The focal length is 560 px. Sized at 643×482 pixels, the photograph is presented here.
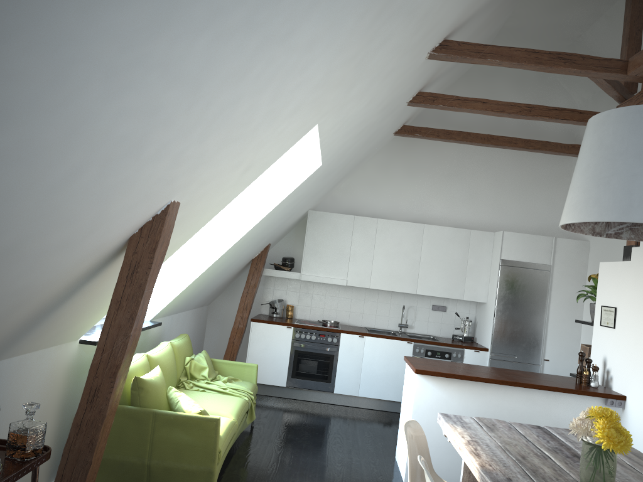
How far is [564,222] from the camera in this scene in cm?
252

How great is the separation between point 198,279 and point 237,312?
1791mm

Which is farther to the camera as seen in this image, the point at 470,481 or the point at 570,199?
the point at 470,481

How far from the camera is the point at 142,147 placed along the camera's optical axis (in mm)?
2040

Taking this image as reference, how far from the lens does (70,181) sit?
72.7 inches

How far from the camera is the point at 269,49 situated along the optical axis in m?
2.17

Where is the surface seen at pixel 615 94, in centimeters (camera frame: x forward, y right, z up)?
(502, 265, 132)

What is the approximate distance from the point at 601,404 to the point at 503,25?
4.44 m

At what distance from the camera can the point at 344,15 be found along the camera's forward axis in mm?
2474

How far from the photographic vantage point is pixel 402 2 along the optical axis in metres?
2.96

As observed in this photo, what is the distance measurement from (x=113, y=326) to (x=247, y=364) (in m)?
2.90

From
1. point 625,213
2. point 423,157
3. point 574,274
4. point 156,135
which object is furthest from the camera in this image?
point 423,157

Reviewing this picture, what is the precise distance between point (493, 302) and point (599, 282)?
5.97ft

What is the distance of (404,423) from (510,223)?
5051 mm

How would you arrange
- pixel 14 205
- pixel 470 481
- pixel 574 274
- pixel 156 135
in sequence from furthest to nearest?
pixel 574 274
pixel 470 481
pixel 156 135
pixel 14 205

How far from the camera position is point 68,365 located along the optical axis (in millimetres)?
3606

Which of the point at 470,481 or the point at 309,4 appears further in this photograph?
the point at 470,481

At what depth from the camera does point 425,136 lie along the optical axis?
723cm

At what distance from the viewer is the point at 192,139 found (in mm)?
2339

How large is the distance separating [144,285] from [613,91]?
14.4 feet

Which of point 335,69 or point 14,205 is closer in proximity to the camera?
point 14,205

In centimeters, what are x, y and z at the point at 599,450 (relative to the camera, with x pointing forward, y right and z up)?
(244, 122, -92)

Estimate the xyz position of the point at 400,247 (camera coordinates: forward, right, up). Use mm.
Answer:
(7130, 1017, -84)
